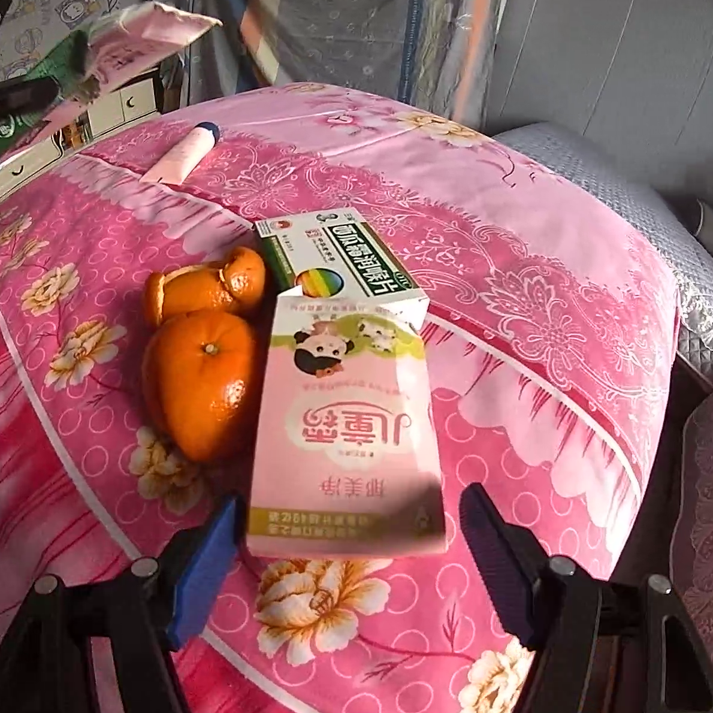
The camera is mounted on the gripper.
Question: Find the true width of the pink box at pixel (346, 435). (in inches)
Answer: approx. 2.4 in

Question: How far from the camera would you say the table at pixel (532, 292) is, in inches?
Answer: approx. 8.5 in

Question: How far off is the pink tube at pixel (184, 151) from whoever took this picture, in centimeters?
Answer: approx. 27.3 cm

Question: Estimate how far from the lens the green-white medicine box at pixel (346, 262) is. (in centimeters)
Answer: approx. 18.1 cm

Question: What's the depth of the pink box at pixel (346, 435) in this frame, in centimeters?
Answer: approx. 12.0 cm

